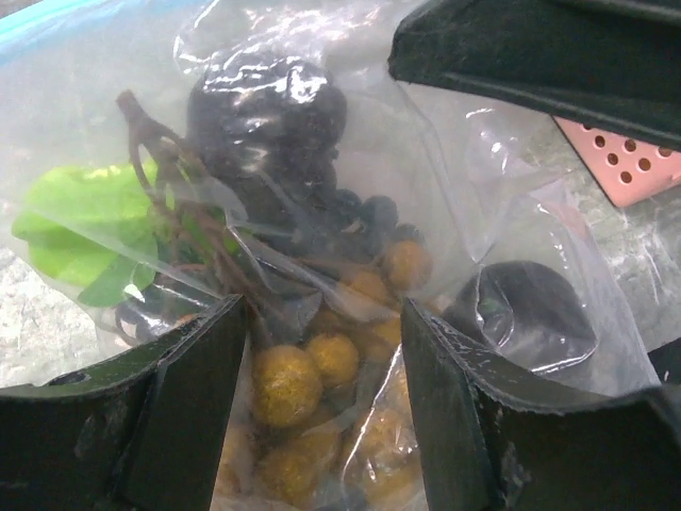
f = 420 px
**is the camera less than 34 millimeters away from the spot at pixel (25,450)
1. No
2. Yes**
1

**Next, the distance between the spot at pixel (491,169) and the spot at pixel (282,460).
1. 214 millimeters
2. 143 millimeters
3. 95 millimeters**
1

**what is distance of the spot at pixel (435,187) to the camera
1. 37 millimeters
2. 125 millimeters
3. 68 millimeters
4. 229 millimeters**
4

